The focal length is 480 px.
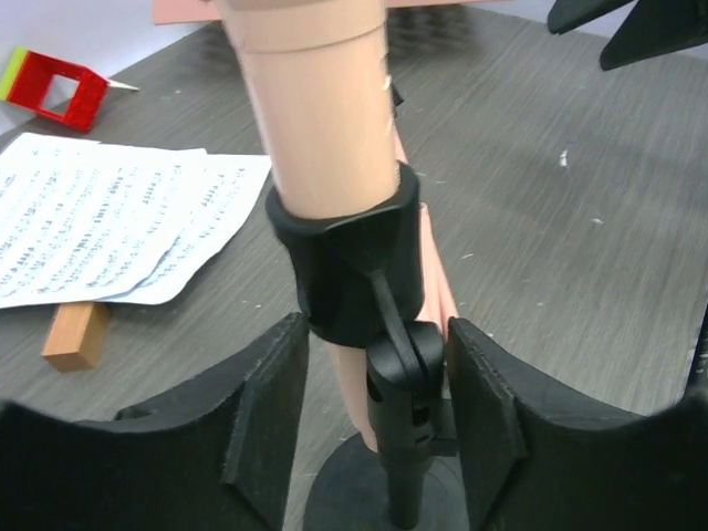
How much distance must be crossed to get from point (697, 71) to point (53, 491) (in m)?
0.726

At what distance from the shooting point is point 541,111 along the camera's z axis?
518 mm

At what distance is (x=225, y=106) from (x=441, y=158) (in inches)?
10.44

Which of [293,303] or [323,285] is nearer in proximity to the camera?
[323,285]

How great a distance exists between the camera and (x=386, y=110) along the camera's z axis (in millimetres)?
117

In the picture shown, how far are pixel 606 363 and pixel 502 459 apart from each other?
29.3 cm

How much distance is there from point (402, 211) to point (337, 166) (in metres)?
0.021

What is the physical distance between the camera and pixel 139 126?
21.61 inches

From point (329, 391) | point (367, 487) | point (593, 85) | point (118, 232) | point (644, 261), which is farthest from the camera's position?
point (593, 85)

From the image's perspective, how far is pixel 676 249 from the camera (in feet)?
1.238

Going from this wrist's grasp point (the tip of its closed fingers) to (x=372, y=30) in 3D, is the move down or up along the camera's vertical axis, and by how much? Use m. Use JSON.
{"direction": "up", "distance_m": 0.070}

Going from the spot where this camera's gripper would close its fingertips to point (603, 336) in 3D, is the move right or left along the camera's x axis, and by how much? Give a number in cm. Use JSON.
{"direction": "right", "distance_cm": 17.2}

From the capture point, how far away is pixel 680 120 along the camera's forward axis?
0.490 m

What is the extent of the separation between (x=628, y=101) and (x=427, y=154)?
250 millimetres

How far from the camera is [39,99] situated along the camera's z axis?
0.571m

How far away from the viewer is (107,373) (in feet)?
1.137

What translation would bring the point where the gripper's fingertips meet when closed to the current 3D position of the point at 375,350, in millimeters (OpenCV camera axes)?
(-1, 4, -22)

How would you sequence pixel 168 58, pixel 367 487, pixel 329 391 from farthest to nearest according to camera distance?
pixel 168 58 > pixel 329 391 > pixel 367 487

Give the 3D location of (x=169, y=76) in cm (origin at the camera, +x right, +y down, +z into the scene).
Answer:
(-23.2, -23.9, 62.0)

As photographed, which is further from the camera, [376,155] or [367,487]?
[367,487]

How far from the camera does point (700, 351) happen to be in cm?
31.8

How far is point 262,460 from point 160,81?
630mm

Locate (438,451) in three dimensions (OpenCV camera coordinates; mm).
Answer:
(28, 61, 153)

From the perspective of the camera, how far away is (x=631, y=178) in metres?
0.437

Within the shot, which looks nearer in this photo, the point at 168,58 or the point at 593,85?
the point at 593,85

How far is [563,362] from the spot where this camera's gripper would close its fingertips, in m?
0.226

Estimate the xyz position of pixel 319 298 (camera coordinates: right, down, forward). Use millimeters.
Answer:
(-10, 9, 136)
